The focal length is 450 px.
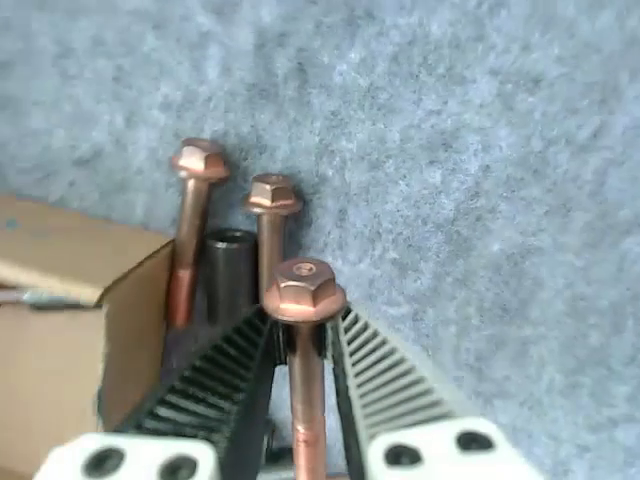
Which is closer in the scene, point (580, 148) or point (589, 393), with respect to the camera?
point (580, 148)

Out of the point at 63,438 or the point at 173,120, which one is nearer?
the point at 173,120

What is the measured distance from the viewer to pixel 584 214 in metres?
0.15

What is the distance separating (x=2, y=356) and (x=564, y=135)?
23.8 centimetres

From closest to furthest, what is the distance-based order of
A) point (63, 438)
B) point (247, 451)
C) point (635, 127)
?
point (247, 451) < point (635, 127) < point (63, 438)

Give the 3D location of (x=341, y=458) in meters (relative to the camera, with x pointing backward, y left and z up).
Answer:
(-0.195, -0.009, -0.094)

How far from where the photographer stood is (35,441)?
0.701 feet

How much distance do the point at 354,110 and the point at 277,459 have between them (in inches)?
5.72

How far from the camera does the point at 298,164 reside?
15.4cm

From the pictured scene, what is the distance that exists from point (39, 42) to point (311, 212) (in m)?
0.11

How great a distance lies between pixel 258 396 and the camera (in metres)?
0.10

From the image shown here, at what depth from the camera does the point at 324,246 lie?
0.16 meters

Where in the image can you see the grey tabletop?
(480, 150)

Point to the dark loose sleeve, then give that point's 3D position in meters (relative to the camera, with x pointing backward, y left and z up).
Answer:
(230, 280), at (-0.157, 0.031, -0.014)

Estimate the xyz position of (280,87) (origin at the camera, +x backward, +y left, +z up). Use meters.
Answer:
(-0.145, 0.013, 0.049)

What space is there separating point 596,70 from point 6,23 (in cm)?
18.7

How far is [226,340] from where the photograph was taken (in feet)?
0.35

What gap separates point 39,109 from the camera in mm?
158

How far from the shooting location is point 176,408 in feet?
0.28

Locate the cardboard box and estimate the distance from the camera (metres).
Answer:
(60,340), 0.191 metres
